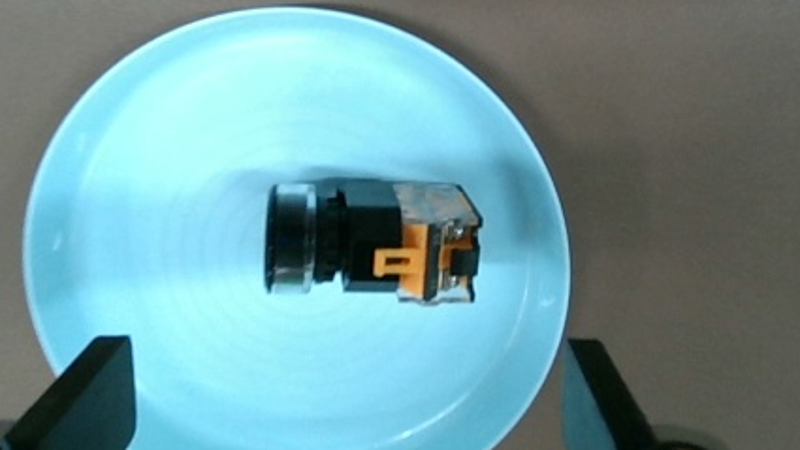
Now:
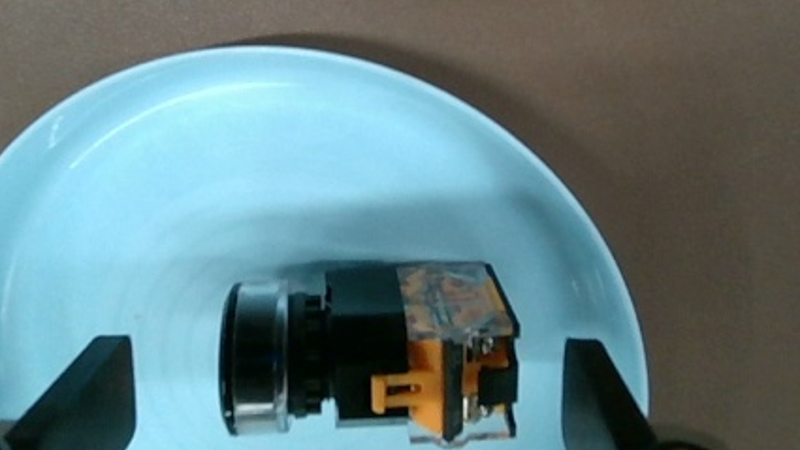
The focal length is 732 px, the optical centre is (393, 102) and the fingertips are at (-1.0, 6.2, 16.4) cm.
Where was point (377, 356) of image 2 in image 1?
[380, 236]
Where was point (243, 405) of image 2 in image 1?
[281, 269]
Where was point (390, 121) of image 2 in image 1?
[395, 72]
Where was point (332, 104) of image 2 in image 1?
[352, 57]
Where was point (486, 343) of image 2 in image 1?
[458, 231]
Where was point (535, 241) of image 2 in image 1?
[495, 171]
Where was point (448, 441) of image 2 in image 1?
[426, 301]
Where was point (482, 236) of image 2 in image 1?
[457, 165]
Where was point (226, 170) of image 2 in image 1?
[267, 103]
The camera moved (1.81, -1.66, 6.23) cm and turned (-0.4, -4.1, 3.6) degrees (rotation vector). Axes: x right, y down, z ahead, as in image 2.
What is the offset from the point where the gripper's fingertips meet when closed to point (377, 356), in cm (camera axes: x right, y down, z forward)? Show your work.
Same point in image 1: (380, 236)
Lens distortion: small
Without the rotation = (380, 236) rotated by (0.4, 4.1, -3.6) degrees = (441, 230)
Shift in y = 230 - 356 = -126 px
Pixels from centre = 230 - 102 = 128 px
Depth = (focal length · move down - pixels from centre · move ahead) / shift = (732 · (-1.66) - 128 · 6.23) / (-126) = (-1215.12 - 797.44) / (-126) = -2012.56 / (-126) = 16.0 cm
Right of the camera = (x - centre x) · depth / focal length = (377 - 393) · 16.0 / 732 = -0.3 cm
Down from the camera = (y - centre y) · depth / focal length = (356 - 102) · 16.0 / 732 = 5.6 cm
Offset = (right, down, depth) - fingertips = (-0.3, 5.6, 16.0) - (-1.0, 6.2, 16.4) = (0.7, -0.6, -0.4) cm
Would closing now pinch that exact spot? yes
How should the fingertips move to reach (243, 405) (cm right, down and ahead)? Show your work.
Same point in image 1: (281, 269)
Lens distortion: small
Without the rotation = (281, 269) rotated by (0.4, 4.1, -3.6) degrees = (345, 267)
Shift in y = 267 - 405 = -138 px
Pixels from centre = 267 - 102 = 165 px
Depth = (focal length · move down - pixels from centre · move ahead) / shift = (732 · (-1.66) - 165 · 6.23) / (-138) = (-1215.12 - 1027.95) / (-138) = -2243.07 / (-138) = 16.3 cm
Right of the camera = (x - centre x) · depth / focal length = (243 - 393) · 16.3 / 732 = -3.3 cm
Down from the camera = (y - centre y) · depth / focal length = (405 - 102) · 16.3 / 732 = 6.7 cm
Offset = (right, down, depth) - fingertips = (-3.3, 6.7, 16.3) - (-1.0, 6.2, 16.4) = (-2.3, 0.5, -0.1) cm
Would closing now pinch that exact spot? maybe
